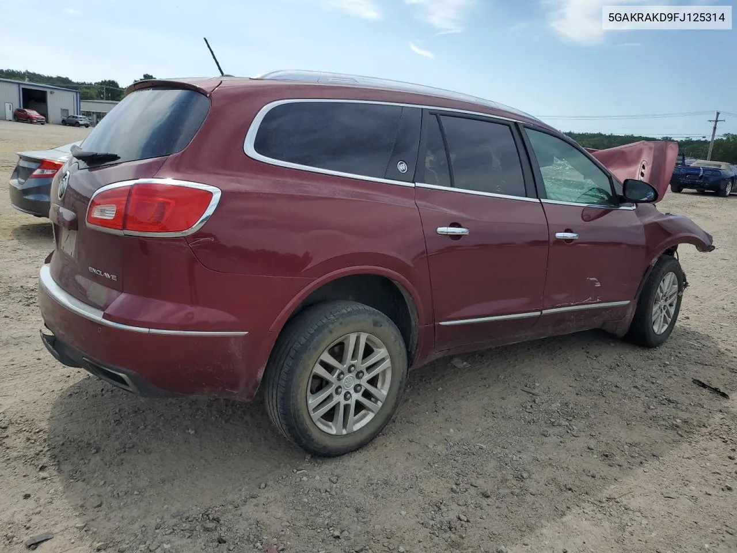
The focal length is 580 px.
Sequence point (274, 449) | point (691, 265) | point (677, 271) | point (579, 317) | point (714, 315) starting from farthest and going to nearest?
1. point (691, 265)
2. point (714, 315)
3. point (677, 271)
4. point (579, 317)
5. point (274, 449)

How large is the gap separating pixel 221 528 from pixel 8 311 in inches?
125

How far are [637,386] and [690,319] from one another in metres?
2.19

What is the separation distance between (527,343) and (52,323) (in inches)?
137

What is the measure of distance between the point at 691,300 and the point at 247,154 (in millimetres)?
5849

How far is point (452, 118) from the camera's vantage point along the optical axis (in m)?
3.39

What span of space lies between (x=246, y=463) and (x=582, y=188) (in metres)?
2.95

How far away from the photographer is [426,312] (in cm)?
319

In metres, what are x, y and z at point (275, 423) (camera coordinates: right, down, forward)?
(-0.45, 0.71, 2.81)

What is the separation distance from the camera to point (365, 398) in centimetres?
303

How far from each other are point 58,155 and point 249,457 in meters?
5.74

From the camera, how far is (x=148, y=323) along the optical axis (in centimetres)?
239

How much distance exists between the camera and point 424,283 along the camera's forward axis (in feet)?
10.2

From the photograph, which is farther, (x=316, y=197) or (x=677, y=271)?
(x=677, y=271)

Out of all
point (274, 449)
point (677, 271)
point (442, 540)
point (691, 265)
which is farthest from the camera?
point (691, 265)

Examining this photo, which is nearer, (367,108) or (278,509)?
(278,509)

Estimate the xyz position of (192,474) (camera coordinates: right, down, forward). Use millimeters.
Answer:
(-838, 942, 2762)

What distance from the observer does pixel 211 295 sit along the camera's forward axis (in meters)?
2.44

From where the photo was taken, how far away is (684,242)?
15.6 feet

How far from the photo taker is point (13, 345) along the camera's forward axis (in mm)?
3982

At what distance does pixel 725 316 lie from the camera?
596 cm

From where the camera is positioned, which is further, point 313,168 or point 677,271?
point 677,271

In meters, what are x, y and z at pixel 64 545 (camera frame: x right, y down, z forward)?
(-1.18, 1.04, 2.26)
